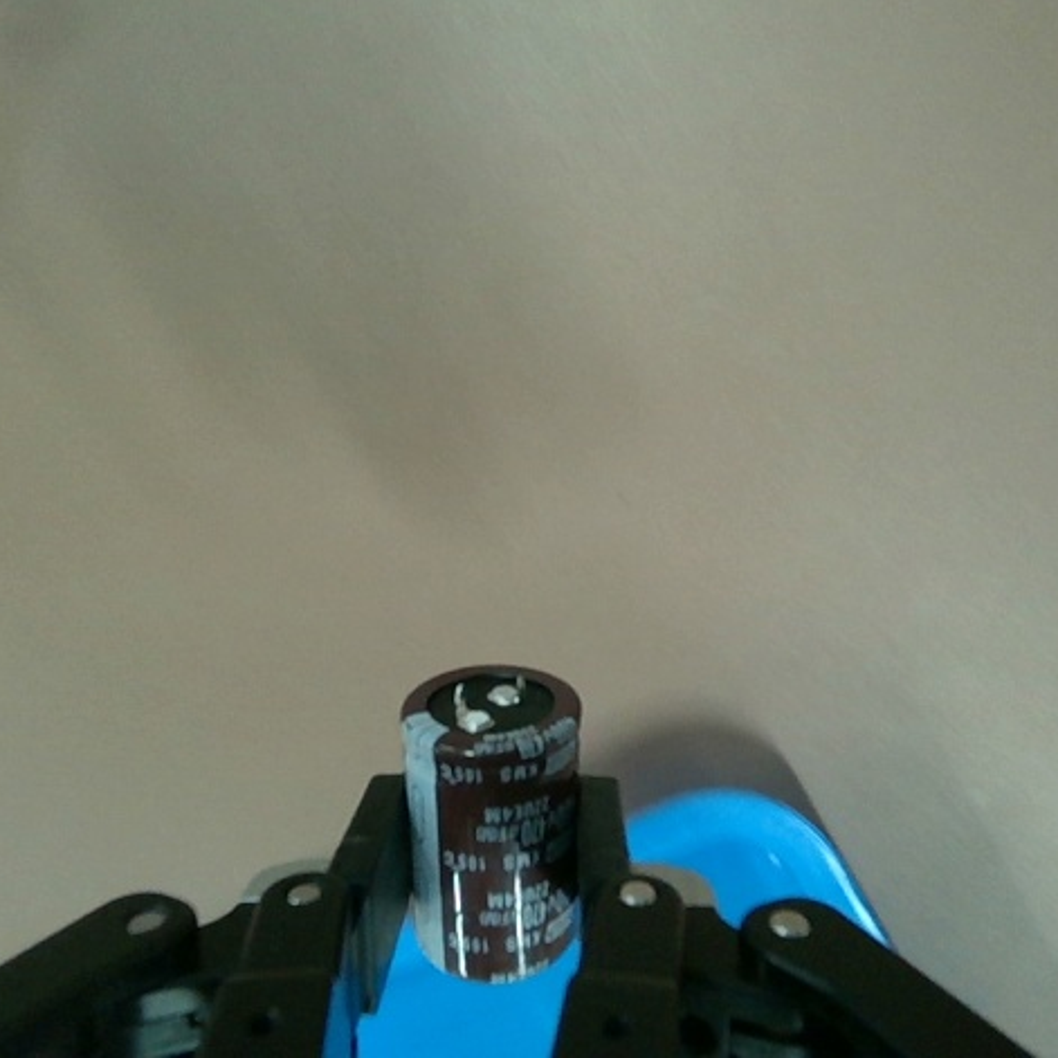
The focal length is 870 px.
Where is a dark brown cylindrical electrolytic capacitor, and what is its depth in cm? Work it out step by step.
Pixel: (488, 823)
Edge pixels: (491, 666), (491, 982)
Size in the image = 982 - 666 = 316 px
Physical size ≈ 5.2 cm
Depth = focal length × physical size / size in the image = 870 × 5.2 / 316 = 14.3 cm
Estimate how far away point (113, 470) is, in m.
0.310
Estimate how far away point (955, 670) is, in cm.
27.7
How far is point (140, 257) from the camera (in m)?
0.294
